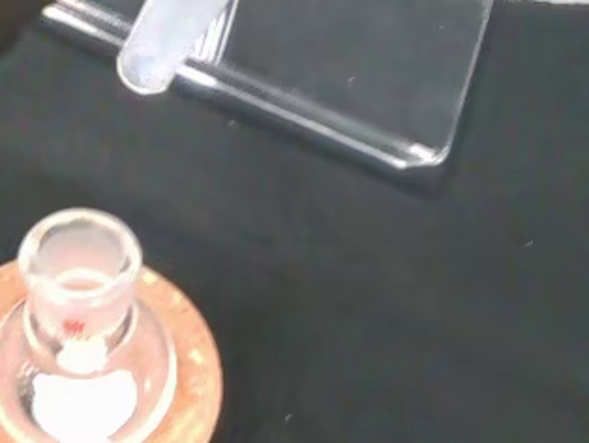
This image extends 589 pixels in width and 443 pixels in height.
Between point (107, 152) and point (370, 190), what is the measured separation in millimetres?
91

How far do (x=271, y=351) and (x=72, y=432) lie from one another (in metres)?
0.088

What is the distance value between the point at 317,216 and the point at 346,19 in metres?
0.088

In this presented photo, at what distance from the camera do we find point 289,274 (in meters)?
0.379

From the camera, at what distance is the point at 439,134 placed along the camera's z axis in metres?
0.425

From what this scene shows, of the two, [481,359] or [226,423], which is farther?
[481,359]

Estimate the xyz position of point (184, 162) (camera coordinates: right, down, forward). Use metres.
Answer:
(-0.037, -0.020, 0.390)

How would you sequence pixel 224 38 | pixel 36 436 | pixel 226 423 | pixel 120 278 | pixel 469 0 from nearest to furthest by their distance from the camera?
pixel 120 278 → pixel 36 436 → pixel 226 423 → pixel 224 38 → pixel 469 0

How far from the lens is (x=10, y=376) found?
29.4cm

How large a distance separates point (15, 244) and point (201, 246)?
5.8cm

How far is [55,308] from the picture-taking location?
25.9 centimetres

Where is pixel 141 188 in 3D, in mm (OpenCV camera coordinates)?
(-50, -11, 380)

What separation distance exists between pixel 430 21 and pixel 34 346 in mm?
230

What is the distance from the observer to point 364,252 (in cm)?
39.1

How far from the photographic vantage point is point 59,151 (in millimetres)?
379

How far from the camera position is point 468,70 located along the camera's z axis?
17.47 inches

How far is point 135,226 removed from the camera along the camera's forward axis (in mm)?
373

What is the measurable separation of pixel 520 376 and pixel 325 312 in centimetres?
7.1

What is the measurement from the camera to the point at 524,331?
39.3 cm

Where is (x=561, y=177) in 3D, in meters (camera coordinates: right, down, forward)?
(0.101, -0.017, 0.431)

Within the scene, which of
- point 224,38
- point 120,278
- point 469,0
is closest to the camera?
point 120,278

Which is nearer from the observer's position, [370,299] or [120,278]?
[120,278]

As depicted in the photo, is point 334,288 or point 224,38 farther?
point 224,38
